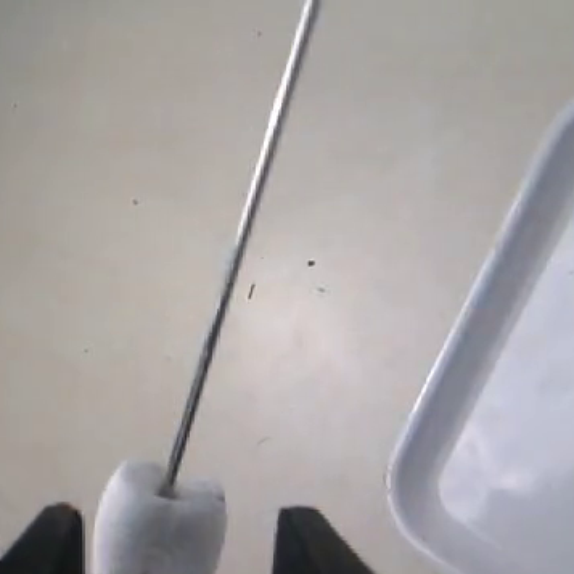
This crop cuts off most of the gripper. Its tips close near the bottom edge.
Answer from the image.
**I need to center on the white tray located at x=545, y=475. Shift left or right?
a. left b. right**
b. right

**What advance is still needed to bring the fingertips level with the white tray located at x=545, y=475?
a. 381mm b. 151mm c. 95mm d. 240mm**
b. 151mm

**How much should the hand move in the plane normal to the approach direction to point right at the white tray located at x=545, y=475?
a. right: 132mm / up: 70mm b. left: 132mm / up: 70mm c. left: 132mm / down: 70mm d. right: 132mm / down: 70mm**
d. right: 132mm / down: 70mm

